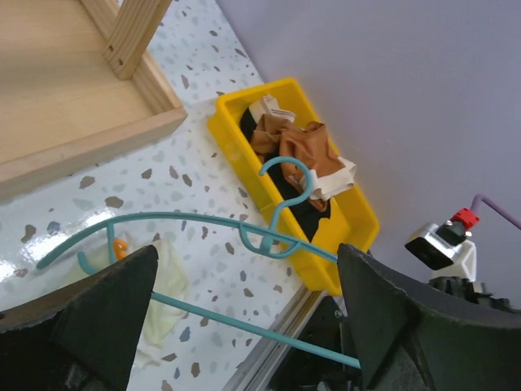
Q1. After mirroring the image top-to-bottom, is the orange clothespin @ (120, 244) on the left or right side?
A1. Left

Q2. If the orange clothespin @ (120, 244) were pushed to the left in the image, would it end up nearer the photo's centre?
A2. No

